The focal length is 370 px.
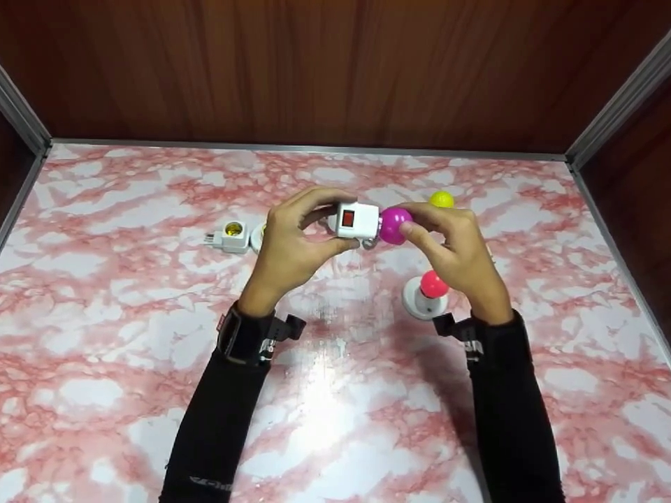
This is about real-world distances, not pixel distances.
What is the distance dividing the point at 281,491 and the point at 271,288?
0.913 ft

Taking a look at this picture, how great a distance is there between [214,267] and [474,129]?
631mm

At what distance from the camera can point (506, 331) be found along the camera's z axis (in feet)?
1.377

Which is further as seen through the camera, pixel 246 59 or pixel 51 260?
pixel 246 59

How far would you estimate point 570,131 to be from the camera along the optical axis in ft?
2.781

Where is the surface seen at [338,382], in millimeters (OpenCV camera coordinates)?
(4, 195, 547)

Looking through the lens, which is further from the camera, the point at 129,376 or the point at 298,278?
the point at 129,376

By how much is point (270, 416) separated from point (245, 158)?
502mm

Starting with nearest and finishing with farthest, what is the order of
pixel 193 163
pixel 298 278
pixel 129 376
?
pixel 298 278 → pixel 129 376 → pixel 193 163

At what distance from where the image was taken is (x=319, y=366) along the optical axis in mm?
554

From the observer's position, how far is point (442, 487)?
490 millimetres

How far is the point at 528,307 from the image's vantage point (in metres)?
0.649

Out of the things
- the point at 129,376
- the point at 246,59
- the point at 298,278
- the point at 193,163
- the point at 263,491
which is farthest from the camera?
the point at 193,163

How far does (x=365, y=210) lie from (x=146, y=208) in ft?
1.504

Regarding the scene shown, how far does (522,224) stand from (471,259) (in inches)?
16.14

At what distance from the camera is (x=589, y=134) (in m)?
0.842

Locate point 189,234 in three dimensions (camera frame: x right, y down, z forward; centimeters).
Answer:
(-26.3, -3.1, 65.0)

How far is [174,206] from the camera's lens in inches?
26.57

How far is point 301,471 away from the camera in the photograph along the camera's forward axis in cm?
48.1

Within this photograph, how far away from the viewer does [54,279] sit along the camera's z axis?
0.579m

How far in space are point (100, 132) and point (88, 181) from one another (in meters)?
0.139

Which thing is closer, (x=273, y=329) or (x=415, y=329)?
(x=273, y=329)

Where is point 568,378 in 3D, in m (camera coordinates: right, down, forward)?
(0.363, 0.199, 0.590)
